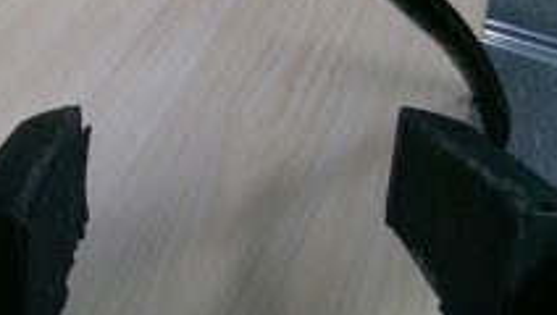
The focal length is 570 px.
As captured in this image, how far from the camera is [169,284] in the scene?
0.169 meters

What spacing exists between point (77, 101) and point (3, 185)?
5.56 inches

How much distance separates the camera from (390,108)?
0.227 metres

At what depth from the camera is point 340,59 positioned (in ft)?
0.785

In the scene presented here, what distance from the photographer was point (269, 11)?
0.250m

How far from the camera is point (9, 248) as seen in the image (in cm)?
6.5

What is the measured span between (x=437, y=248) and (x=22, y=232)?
0.206ft

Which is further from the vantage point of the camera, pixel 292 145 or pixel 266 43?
pixel 266 43

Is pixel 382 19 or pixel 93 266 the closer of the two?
pixel 93 266

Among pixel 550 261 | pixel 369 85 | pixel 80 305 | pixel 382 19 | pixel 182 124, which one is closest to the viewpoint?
pixel 550 261

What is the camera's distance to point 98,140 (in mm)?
194

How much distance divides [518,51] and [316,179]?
118.2 cm

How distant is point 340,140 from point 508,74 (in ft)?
3.588

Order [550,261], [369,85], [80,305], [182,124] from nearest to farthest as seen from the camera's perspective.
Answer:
[550,261]
[80,305]
[182,124]
[369,85]

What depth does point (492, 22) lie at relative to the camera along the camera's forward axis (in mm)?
1300

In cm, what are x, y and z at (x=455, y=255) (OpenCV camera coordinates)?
(2.6, 1.4, 9.1)

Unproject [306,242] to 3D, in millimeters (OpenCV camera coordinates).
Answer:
(8, 26, 185)

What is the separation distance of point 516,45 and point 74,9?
1193 mm

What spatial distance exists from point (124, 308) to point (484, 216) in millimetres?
112

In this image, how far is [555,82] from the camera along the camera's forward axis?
121.3cm

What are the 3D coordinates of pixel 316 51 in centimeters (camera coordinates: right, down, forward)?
(1.5, -4.5, 24.0)

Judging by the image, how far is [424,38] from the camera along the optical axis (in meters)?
0.255

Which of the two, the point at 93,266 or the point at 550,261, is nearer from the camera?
the point at 550,261
